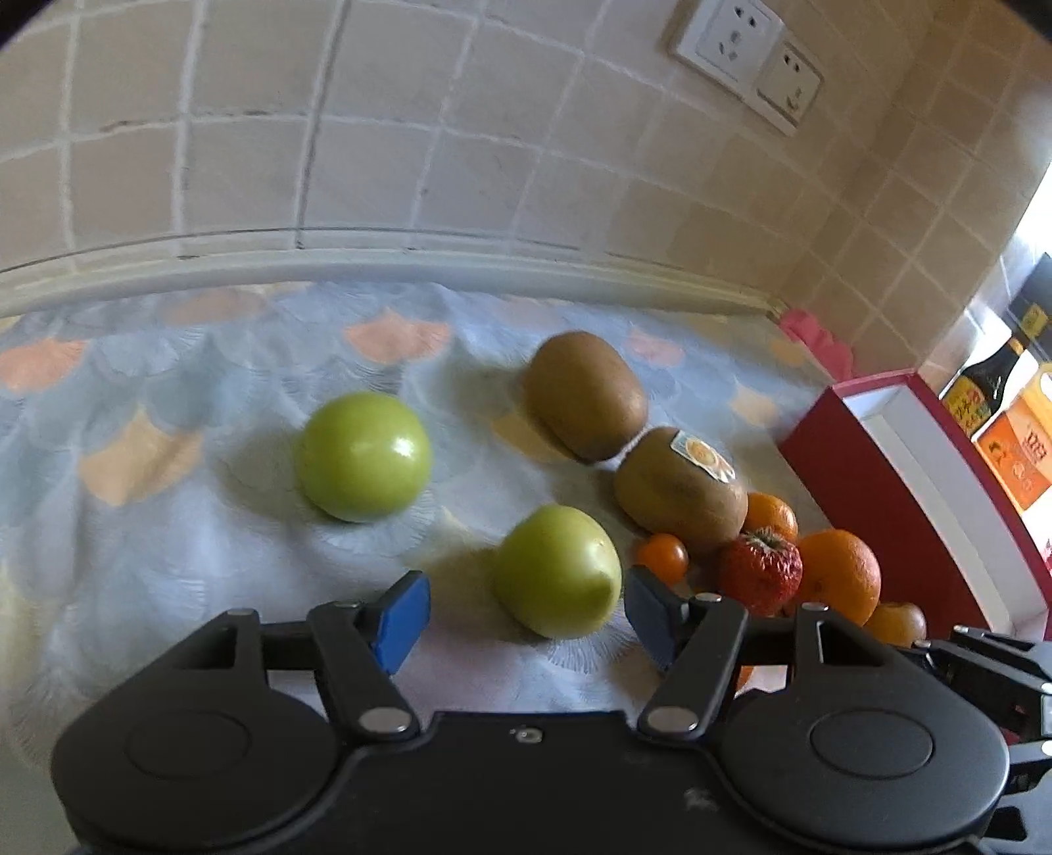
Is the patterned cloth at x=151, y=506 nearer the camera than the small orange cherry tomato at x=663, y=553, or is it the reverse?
The patterned cloth.
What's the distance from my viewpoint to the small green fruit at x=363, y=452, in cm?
16.1 cm.
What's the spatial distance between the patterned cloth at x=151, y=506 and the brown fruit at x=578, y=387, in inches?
7.7 in.
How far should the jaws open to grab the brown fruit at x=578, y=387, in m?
0.064 m.
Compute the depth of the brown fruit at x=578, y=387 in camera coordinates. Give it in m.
0.232 m.
